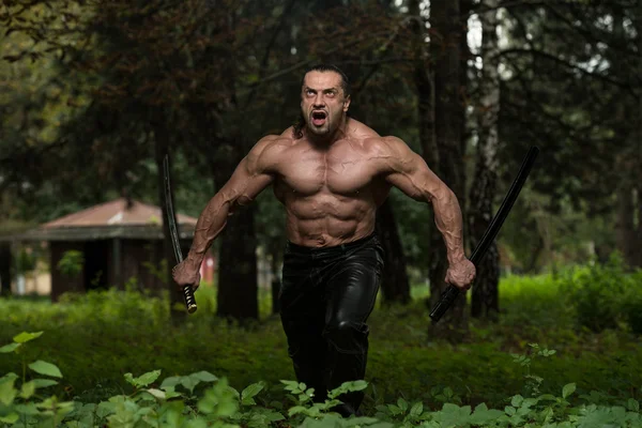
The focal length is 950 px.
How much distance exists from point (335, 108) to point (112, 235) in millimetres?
23029

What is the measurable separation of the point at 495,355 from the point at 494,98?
6.49 metres

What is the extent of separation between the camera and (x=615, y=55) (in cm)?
1852

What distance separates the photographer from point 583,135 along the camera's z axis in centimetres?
1998

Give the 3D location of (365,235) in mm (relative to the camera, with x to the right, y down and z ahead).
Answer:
(291, 144, 6227)

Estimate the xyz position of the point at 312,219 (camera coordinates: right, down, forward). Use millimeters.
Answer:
(-52, 38, 6172)

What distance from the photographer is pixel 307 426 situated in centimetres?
407

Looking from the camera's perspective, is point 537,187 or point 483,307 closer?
point 483,307

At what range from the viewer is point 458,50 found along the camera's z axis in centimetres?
1181

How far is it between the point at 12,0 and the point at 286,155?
4.35 meters

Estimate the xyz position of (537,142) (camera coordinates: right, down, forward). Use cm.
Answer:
(406, -133, 1778)

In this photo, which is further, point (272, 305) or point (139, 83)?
point (272, 305)

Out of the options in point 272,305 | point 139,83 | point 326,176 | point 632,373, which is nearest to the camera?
point 326,176

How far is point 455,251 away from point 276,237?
2769cm

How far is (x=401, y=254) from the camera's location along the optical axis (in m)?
18.7

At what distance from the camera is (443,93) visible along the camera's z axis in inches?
461

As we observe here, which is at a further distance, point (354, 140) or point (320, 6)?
point (320, 6)

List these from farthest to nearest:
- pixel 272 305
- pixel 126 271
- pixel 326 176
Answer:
pixel 126 271 → pixel 272 305 → pixel 326 176

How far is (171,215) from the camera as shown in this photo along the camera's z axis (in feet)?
21.7

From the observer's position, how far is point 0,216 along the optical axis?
38781mm

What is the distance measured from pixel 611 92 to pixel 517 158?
10.9ft

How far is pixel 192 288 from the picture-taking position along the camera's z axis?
6.21 meters

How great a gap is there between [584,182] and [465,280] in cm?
1500
